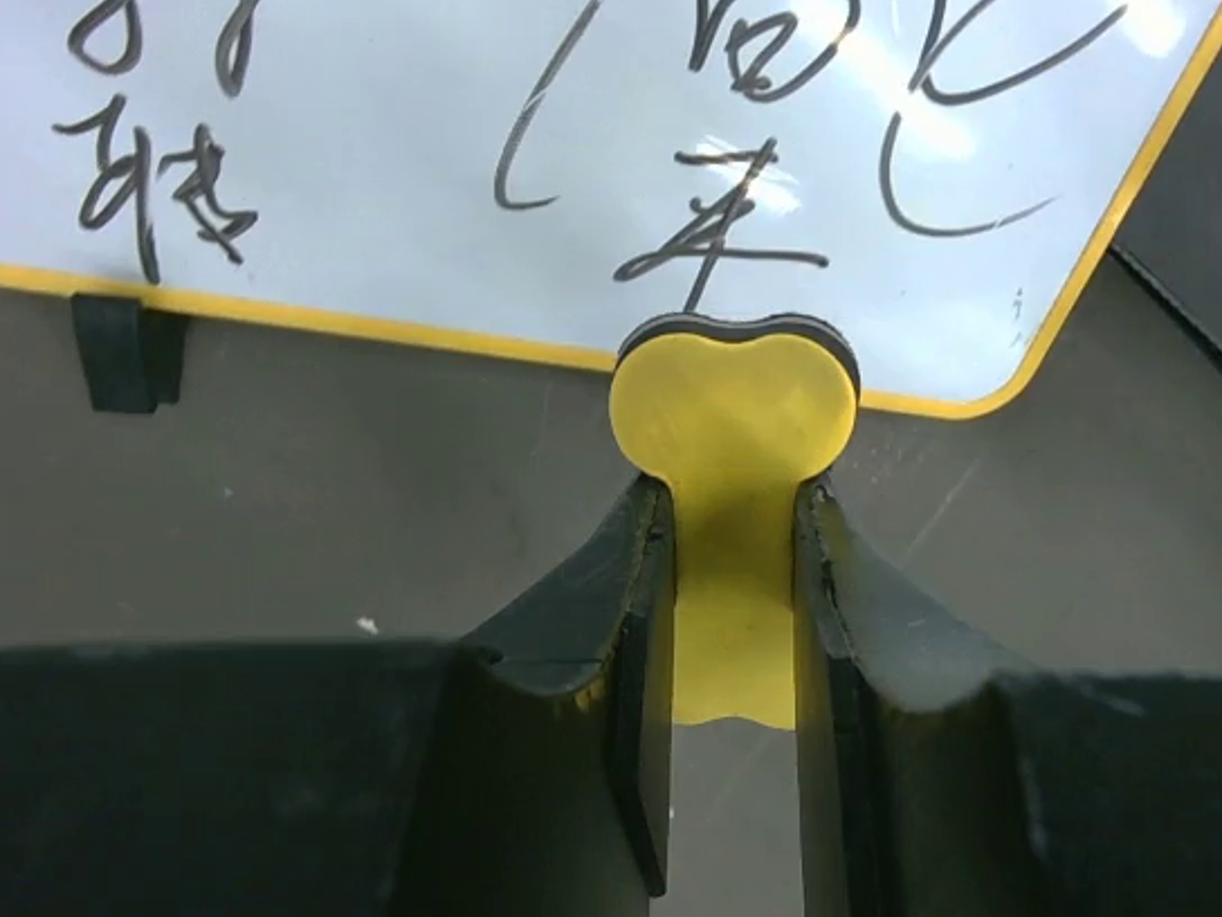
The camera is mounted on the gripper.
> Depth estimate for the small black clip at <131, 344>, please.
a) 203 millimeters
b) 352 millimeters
a) 203 millimeters
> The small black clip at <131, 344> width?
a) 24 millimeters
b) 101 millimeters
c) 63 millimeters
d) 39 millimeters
a) 24 millimeters
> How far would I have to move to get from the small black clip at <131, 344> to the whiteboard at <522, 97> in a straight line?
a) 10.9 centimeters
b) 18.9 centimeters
a) 10.9 centimeters
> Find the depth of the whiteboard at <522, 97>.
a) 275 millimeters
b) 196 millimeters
b) 196 millimeters
